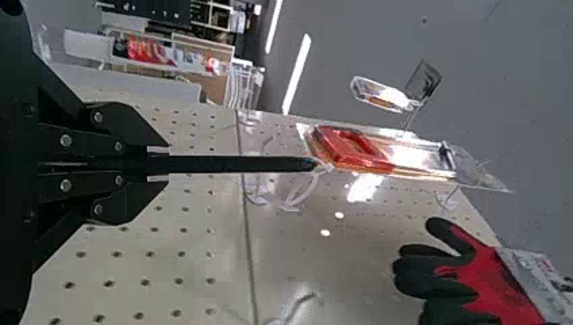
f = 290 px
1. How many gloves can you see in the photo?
There is one glove.
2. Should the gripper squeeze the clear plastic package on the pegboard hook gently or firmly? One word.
Gently
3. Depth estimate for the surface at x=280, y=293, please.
11.4 inches
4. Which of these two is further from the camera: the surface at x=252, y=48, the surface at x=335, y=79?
the surface at x=252, y=48
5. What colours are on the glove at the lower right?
Red and black
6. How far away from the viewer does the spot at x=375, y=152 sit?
14.1 inches
